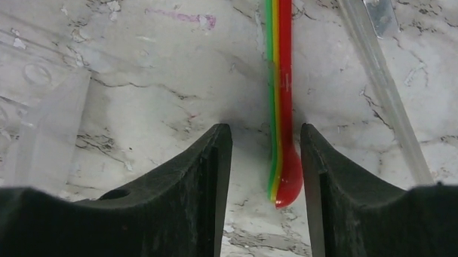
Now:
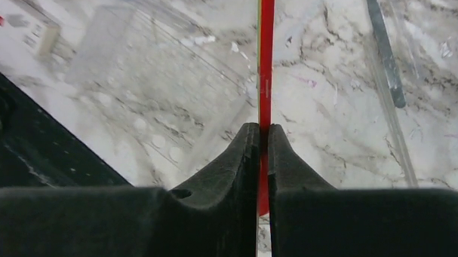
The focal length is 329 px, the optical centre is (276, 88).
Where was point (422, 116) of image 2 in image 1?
[428, 43]
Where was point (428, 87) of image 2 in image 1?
out of view
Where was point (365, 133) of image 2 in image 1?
[327, 91]
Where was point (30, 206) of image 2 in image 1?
on the gripper
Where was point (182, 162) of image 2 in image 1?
hidden
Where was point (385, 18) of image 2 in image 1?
out of view
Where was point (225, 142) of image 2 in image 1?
[86, 151]
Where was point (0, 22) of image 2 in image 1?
out of view
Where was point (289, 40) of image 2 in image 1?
out of view
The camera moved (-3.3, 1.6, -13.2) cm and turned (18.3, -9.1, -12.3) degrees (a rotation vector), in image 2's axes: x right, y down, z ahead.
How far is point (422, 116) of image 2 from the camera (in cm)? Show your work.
In image 1: (428, 43)
Lens distortion: small
Corrected for the turn = (428, 43) rotated by (-18.3, 9.1, 12.3) degrees = (497, 193)
Disparity in y = 193 - 116 = 77 px
Pixels from centre = 193 - 88 = 105 px
Depth = (focal length * move down - pixels from centre * move ahead) / disparity = (329 * 1.6 - 105 * (-13.2)) / 77 = (526.4 - (-1386)) / 77 = 1912.4 / 77 = 24.8 cm
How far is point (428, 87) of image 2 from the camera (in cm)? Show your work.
In image 1: out of view, so can't triangulate
Depth by eye ~ 24.4 cm
